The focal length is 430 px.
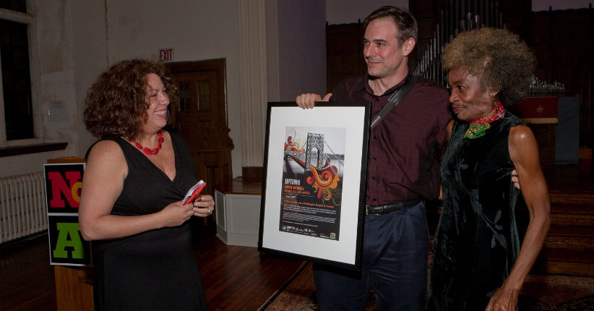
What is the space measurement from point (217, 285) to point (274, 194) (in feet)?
7.79

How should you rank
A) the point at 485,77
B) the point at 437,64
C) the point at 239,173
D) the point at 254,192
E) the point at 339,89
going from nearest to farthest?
the point at 485,77
the point at 339,89
the point at 254,192
the point at 239,173
the point at 437,64

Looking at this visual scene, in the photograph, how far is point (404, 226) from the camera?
1855 millimetres

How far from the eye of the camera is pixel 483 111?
5.57 ft

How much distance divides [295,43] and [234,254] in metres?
3.33

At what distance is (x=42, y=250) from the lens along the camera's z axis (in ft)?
17.3

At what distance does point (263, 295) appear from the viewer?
3678mm

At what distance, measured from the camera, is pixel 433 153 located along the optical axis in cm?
194

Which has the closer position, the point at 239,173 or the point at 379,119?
the point at 379,119

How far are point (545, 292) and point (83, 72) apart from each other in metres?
6.56

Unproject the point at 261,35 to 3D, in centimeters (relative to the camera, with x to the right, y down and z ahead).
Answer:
(-46, -155, 556)

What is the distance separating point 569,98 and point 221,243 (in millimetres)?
5651

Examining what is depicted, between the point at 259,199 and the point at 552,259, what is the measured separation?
9.83ft

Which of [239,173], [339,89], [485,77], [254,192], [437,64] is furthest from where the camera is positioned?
[437,64]

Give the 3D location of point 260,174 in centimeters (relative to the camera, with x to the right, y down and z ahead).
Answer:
(-48, 25, 562)

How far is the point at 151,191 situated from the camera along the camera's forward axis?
169cm

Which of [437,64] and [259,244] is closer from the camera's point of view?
[259,244]

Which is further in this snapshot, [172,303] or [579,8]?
[579,8]

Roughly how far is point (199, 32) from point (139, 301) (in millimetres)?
5072

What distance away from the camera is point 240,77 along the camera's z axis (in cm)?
571

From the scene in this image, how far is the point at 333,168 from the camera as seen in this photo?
1.74m

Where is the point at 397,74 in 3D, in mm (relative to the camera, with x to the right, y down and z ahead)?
(448, -362, 1910)

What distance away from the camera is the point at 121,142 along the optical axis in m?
1.67
